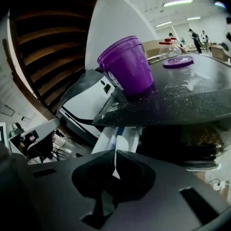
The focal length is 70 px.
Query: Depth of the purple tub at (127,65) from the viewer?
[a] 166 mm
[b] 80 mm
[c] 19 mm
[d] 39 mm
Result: a
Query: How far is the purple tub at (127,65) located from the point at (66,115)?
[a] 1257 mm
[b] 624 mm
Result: b
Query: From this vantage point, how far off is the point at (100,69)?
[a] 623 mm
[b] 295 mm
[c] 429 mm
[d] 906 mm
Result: d
